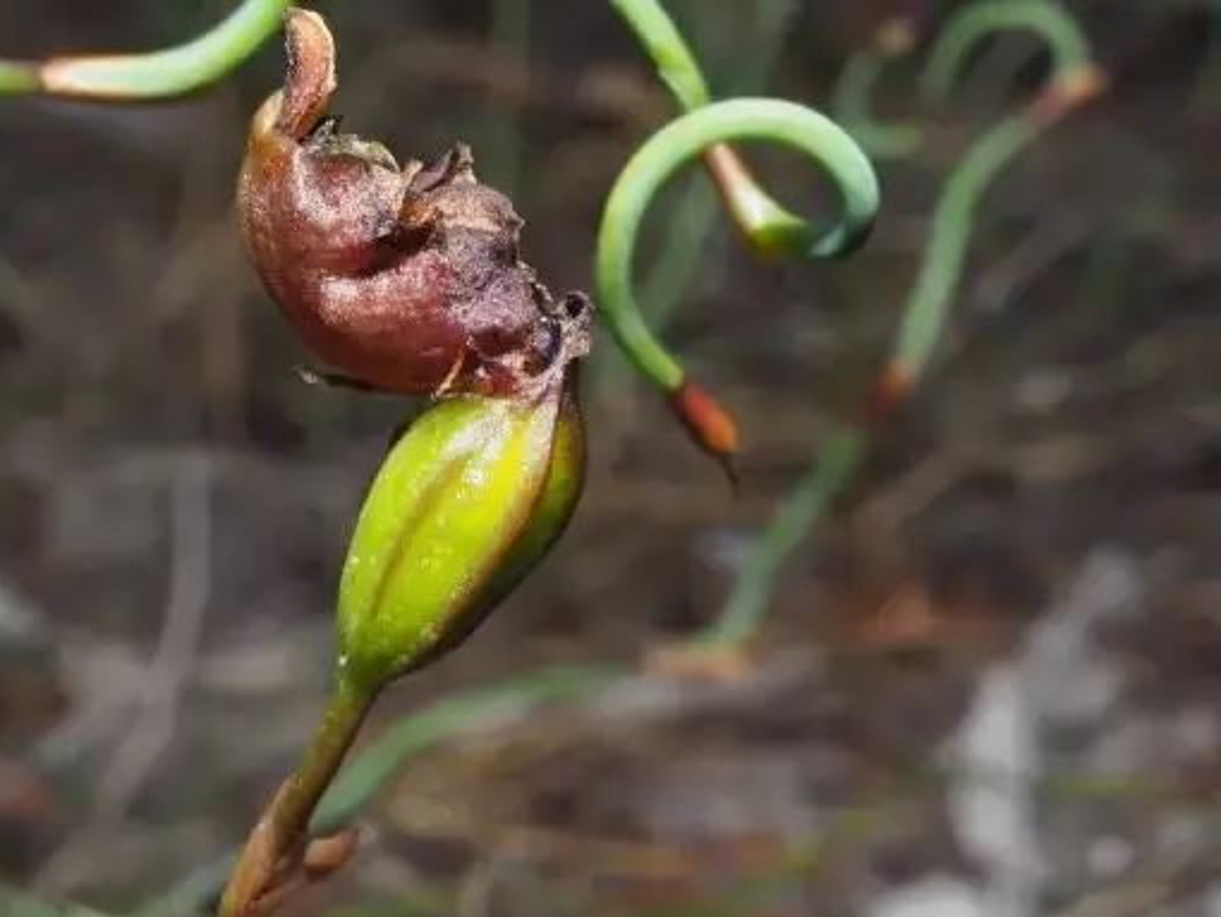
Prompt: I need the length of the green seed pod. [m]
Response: 0.011

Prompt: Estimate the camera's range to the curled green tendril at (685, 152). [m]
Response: 0.083

